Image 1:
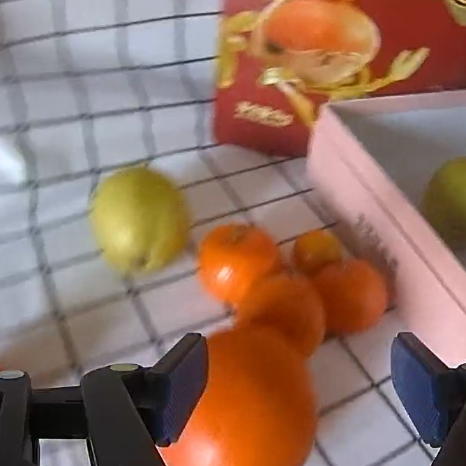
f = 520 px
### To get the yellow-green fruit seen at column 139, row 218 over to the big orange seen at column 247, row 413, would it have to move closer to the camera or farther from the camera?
Closer

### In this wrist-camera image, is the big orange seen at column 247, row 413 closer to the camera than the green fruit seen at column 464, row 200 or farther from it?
Closer

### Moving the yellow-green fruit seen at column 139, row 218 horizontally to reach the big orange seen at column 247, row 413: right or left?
Right

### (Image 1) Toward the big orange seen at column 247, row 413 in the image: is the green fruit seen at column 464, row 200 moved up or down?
Down

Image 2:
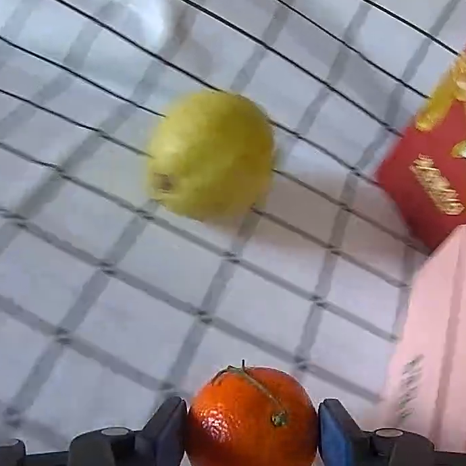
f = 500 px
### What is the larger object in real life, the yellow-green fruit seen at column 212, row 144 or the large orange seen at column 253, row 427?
The yellow-green fruit

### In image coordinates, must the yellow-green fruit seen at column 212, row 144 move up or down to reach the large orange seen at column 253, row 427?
Down

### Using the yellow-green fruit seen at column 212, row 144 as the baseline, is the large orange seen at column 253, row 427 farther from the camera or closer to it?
Closer

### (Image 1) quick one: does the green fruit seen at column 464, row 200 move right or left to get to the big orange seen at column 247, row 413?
Left

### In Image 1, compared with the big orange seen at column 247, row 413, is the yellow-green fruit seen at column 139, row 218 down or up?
Up

